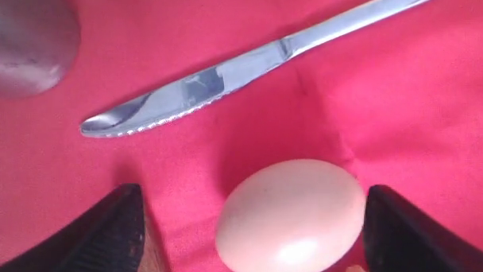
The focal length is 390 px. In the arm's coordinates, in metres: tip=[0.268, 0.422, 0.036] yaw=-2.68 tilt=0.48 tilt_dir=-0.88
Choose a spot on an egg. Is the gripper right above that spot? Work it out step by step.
Egg: at (291, 219)
Going straight down, the gripper lands at: (260, 206)
Offset right in the picture ~ 0.011 m
Offset up in the picture ~ -0.003 m
Picture right, in the arm's axes = (cos(yaw), sin(yaw)) = (cos(-2.68), sin(-2.68)) = (-0.895, -0.445)
Picture up, in the arm's axes = (-sin(yaw), cos(yaw)) = (0.445, -0.895)
Move = offset right * picture right + offset up * picture up = 0.011 * (-0.895, -0.445) + (-0.003) * (0.445, -0.895) = (-0.011, -0.002) m
Goal = tip + move = (0.268, 0.422) + (-0.011, -0.002) = (0.257, 0.420) m
Distance to move = sqrt((-0.011)**2 + (-0.002)**2) = 0.011 m
Lined up (within 0.02 m)? 0.011 < 0.02, so yes
